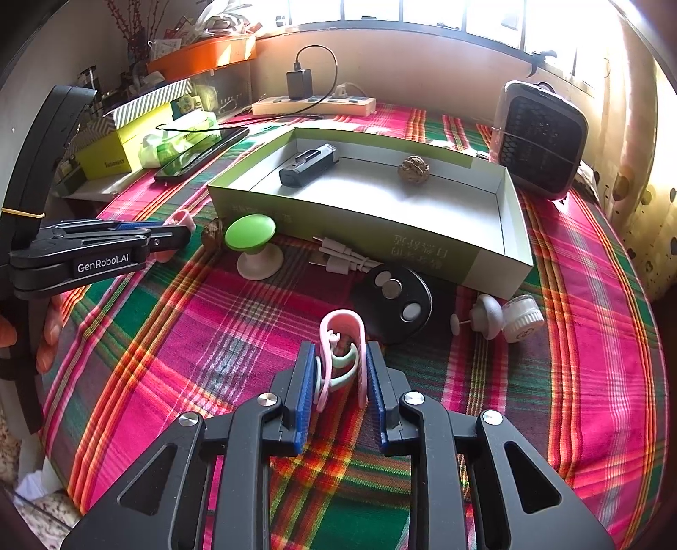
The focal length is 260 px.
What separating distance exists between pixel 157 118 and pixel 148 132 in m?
0.035

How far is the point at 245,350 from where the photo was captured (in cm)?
13.5

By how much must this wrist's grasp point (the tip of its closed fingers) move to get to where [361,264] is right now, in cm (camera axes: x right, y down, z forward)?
(1.4, -4.8, 3.2)

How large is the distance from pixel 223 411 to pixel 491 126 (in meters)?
0.651

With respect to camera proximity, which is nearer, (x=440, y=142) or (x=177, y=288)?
(x=177, y=288)

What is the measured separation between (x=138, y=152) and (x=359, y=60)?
50.2 centimetres

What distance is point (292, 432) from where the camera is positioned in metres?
0.067

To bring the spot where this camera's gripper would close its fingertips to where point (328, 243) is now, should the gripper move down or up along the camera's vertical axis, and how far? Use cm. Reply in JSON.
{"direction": "up", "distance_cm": 6.2}

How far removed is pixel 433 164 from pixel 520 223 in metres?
0.119

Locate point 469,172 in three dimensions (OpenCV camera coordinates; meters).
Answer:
(0.135, -0.113, 0.222)

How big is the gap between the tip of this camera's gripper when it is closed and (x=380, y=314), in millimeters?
30

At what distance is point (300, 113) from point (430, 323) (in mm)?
468

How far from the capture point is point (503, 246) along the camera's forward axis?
0.582 ft

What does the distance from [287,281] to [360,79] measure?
56.9cm

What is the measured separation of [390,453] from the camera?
2.51 inches

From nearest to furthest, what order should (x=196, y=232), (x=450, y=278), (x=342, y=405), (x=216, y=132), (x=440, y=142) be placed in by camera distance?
1. (x=342, y=405)
2. (x=450, y=278)
3. (x=196, y=232)
4. (x=440, y=142)
5. (x=216, y=132)

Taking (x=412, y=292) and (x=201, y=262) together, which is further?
(x=201, y=262)

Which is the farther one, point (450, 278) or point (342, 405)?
point (450, 278)

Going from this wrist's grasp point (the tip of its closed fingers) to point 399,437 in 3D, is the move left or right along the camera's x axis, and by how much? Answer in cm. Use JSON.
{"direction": "right", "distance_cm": 1.7}

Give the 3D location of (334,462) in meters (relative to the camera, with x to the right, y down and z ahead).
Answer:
(-0.001, 0.081, 0.098)

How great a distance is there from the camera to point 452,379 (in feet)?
0.396

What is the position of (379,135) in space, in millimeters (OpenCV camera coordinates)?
(44, -152, 235)

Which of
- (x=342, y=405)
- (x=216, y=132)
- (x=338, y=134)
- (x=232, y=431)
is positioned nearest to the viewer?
(x=232, y=431)

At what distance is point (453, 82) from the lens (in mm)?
397

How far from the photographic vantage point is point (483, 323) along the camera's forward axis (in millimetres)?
122

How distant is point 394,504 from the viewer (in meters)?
0.083

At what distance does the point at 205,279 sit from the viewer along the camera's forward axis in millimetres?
168
